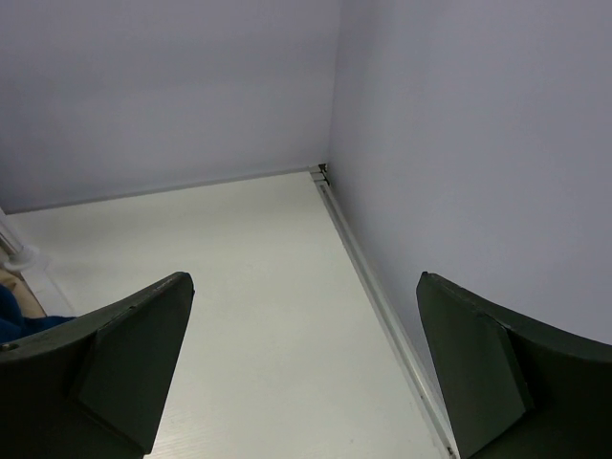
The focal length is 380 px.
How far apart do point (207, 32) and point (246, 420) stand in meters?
0.606

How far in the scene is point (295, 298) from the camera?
620mm

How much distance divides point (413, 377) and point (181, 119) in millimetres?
613

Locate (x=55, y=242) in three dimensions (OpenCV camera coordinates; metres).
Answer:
(-0.457, 0.027, 0.691)

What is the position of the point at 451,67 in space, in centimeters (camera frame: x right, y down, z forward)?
(16.5, -17.7, 41.2)

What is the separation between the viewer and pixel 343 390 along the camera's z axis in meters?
0.518

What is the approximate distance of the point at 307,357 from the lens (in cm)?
55.1

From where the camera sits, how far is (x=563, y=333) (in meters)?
0.085

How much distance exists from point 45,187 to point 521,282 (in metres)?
0.839

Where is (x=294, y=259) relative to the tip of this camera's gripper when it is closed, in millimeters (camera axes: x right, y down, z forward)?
(-15, 36, 529)

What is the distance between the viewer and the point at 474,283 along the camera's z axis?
0.436m

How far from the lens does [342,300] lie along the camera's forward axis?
2.040 ft

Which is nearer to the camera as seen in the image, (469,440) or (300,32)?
(469,440)

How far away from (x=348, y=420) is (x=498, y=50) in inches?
18.03

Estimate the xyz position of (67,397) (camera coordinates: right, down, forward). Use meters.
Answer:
(-0.047, 0.033, 0.074)

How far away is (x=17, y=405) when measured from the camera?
6.1 cm

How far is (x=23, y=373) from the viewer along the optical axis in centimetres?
6.3

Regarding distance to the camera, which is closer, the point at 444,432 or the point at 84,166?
the point at 444,432

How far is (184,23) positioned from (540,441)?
70.5 cm

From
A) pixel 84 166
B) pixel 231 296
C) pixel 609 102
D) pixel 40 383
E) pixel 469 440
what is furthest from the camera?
pixel 84 166

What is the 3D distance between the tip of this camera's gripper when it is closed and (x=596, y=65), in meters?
0.277

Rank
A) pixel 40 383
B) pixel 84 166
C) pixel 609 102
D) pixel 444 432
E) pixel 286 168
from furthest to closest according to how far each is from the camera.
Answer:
pixel 286 168, pixel 84 166, pixel 444 432, pixel 609 102, pixel 40 383

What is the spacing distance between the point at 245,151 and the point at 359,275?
1.213ft

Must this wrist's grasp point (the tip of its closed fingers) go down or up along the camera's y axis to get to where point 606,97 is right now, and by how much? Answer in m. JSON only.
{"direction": "up", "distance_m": 0.113}

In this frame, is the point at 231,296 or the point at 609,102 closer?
the point at 609,102

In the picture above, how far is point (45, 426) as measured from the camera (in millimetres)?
68

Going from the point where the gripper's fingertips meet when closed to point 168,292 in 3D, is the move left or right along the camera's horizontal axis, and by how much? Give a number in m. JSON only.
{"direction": "left", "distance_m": 0.045}
